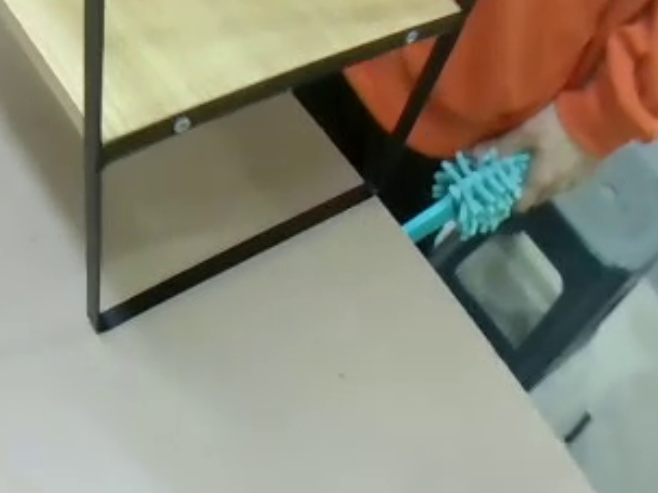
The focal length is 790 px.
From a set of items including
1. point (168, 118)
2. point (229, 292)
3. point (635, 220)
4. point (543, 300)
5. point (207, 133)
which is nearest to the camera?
point (168, 118)

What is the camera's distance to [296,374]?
1.424 feet

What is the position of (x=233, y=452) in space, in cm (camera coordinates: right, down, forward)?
(-4.9, 10.9, 40.2)

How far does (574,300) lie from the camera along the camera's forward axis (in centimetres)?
124.5

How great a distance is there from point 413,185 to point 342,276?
0.377 m

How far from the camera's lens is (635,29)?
1.930ft

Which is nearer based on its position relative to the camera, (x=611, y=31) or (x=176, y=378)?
(x=176, y=378)

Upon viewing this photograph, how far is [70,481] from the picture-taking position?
37.0cm

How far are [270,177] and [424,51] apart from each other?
0.754 ft

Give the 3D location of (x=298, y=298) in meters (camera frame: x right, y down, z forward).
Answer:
(-0.018, 0.031, 0.460)

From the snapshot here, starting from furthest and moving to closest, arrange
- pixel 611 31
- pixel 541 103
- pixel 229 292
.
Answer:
pixel 541 103
pixel 611 31
pixel 229 292

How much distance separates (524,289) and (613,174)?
0.355m

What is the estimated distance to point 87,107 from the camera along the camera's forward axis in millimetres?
268

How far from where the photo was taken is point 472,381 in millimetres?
463

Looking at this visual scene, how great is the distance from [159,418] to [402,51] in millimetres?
406

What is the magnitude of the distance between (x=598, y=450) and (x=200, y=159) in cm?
125.3

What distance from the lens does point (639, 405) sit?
5.119 feet

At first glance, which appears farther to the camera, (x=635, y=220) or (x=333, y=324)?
(x=635, y=220)

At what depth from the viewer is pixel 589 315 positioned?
4.095 feet

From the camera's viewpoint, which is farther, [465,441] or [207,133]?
[207,133]

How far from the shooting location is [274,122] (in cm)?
52.5

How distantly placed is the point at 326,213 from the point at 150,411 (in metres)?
0.170

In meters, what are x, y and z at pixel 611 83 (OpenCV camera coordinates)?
(0.232, -0.134, 0.606)
